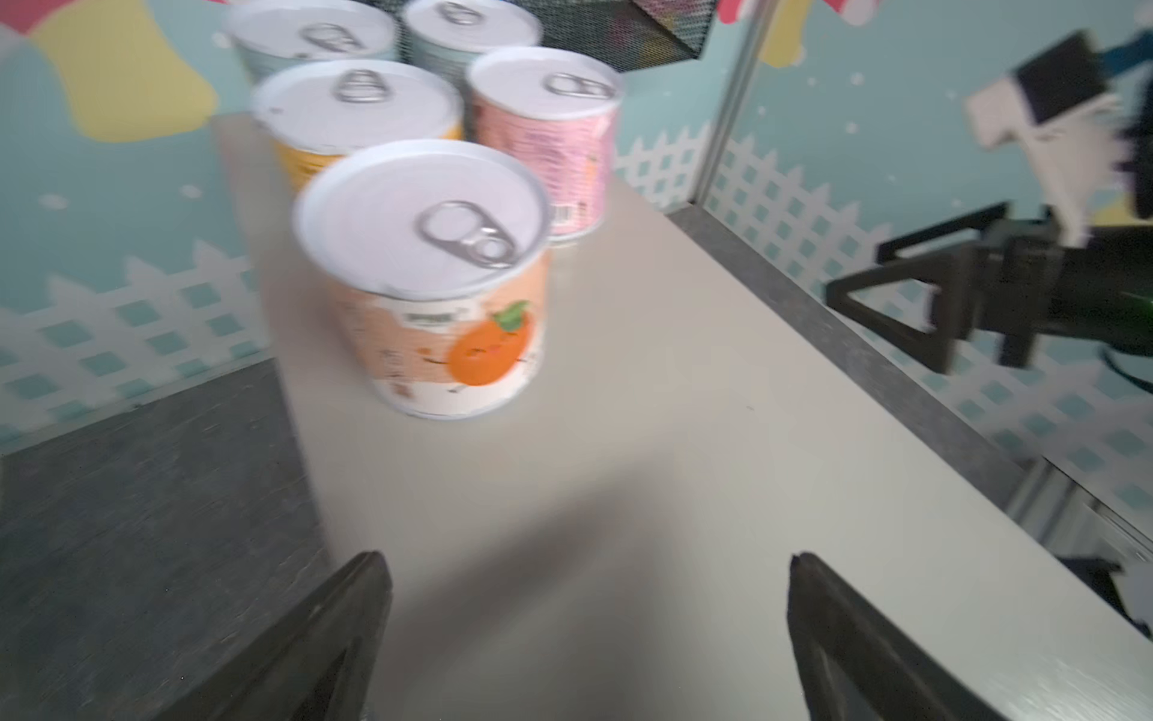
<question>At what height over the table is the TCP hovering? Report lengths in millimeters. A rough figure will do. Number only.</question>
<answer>35</answer>
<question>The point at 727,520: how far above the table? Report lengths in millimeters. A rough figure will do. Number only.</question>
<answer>0</answer>
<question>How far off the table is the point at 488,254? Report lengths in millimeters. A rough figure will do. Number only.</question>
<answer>60</answer>
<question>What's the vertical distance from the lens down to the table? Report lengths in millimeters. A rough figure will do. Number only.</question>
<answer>139</answer>
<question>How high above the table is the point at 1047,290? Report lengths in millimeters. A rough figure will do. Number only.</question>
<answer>29</answer>
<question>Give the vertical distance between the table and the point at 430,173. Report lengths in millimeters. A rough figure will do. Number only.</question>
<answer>61</answer>
